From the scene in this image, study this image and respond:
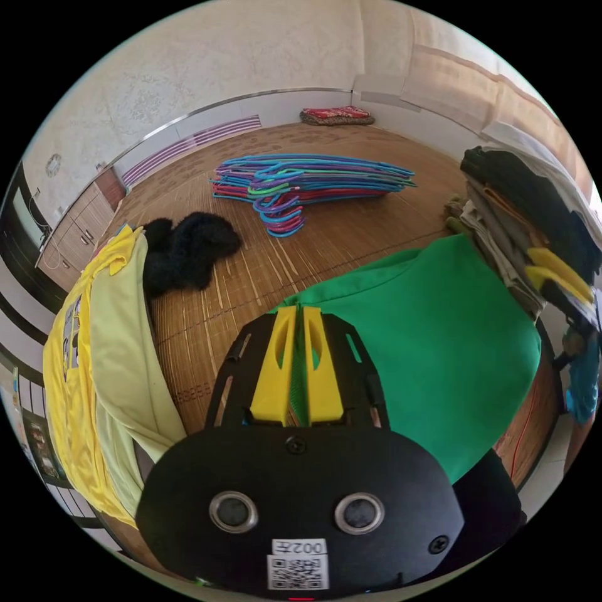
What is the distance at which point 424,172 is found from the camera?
53.8 cm

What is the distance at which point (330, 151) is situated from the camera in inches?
24.78

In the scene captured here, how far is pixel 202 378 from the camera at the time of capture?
0.215 meters

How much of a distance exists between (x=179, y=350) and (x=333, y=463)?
0.286 metres

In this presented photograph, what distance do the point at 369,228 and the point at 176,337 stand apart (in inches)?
16.68

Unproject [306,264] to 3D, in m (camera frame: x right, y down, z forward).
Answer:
(0.004, -0.073, 0.299)

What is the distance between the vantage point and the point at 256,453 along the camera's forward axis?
0.043 m

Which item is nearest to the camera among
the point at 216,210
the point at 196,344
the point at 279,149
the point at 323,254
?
the point at 196,344

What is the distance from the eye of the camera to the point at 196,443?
4.2 cm

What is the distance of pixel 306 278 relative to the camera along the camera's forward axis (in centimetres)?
28.5

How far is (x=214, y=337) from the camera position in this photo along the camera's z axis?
9.61 inches

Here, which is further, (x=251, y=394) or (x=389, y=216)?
(x=389, y=216)

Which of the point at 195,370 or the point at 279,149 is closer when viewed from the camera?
the point at 195,370

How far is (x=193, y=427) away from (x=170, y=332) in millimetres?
164

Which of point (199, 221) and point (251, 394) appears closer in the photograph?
point (251, 394)

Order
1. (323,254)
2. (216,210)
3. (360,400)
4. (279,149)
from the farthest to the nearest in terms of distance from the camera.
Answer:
(279,149) > (216,210) > (323,254) > (360,400)

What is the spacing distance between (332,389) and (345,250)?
0.933ft

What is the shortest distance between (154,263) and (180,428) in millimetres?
286

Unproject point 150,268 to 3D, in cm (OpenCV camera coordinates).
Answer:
(-29.0, -7.1, 25.3)

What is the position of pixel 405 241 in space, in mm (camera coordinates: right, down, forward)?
(212, -137, 321)

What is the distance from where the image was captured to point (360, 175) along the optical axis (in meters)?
0.297

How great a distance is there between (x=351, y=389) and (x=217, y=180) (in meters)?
0.619

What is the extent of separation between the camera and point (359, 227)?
13.55 inches
